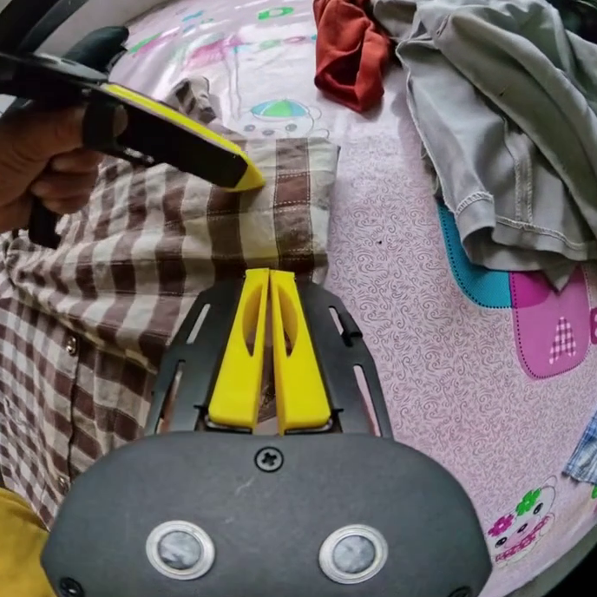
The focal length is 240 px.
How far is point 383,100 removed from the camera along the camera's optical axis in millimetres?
213

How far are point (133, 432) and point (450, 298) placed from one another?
0.981ft

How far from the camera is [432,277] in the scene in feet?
0.58

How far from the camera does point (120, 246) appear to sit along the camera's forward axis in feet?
0.58

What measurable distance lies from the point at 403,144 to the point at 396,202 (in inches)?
2.87

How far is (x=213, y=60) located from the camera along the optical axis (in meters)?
0.28

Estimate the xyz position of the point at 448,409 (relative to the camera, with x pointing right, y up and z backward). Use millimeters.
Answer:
(116, -86, -160)

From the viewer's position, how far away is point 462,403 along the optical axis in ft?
0.52

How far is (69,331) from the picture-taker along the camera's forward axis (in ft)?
0.64

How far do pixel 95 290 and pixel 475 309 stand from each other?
1.129 ft

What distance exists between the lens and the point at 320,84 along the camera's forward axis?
0.700 feet

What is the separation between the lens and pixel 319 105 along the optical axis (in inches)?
8.80

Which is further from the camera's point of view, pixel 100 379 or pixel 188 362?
pixel 100 379

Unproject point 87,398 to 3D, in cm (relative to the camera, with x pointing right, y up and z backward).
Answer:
(-21.6, -11.6, -18.2)

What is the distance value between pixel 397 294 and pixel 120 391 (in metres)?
0.26

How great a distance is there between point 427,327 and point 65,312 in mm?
343

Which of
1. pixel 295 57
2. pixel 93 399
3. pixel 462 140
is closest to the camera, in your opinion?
pixel 462 140

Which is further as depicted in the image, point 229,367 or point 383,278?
point 383,278

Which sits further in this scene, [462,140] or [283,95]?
[283,95]

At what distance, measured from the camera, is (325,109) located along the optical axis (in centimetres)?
22.1

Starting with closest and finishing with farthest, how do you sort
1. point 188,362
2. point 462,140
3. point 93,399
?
point 188,362
point 462,140
point 93,399

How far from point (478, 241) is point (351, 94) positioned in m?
0.20

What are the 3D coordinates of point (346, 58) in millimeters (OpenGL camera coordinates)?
(70, 272, -192)
